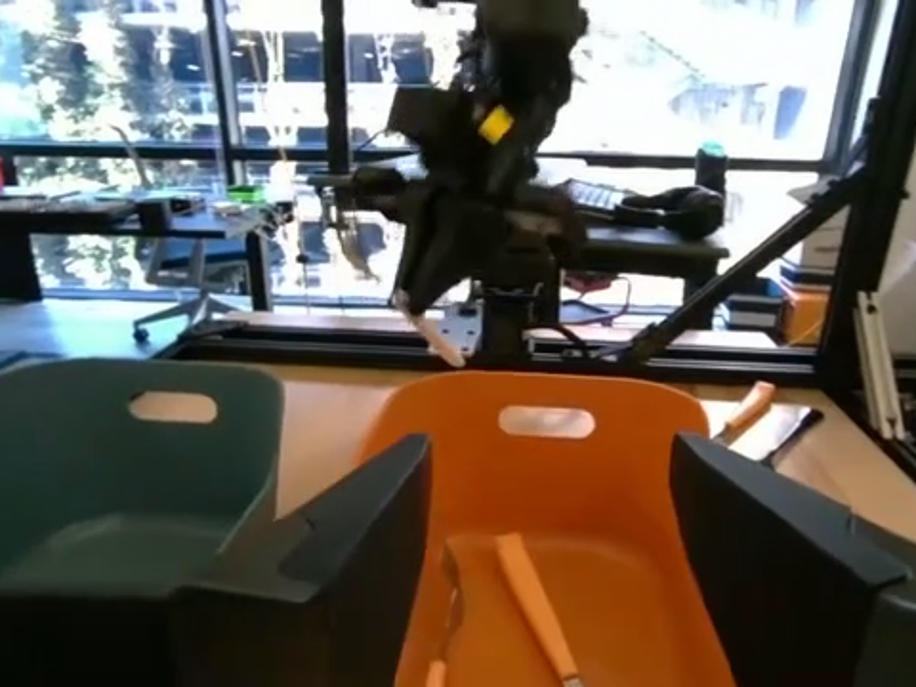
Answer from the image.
the handle at (510, 544) depth along approach from fingertips:
9.4 inches
Vertical direction from the gripper axis to the handle at (510, 544) in wrist view:
down
